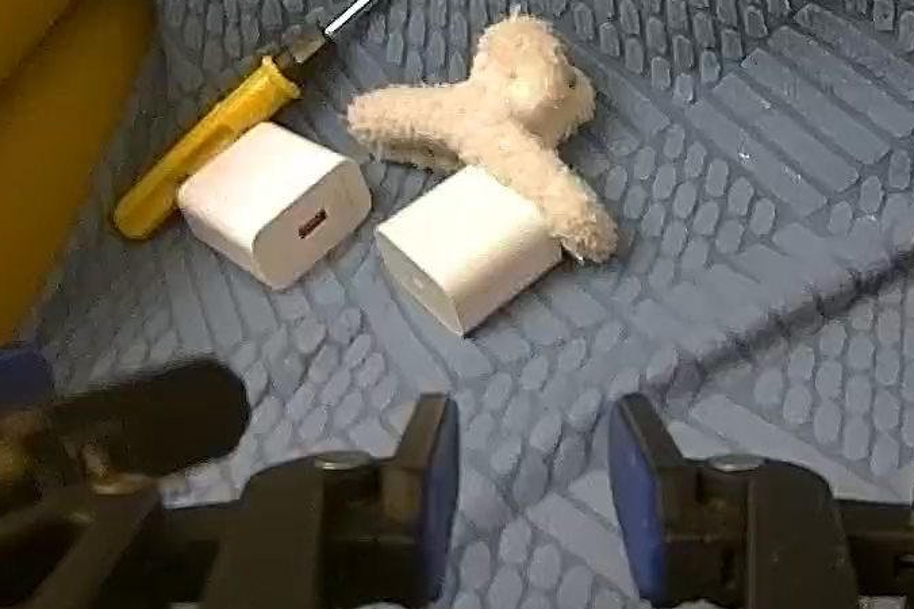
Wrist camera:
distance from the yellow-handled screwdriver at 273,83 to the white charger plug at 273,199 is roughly 5.2 cm
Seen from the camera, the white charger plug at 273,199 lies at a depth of 33.6 cm.
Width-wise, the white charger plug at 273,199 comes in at 5.3 cm.
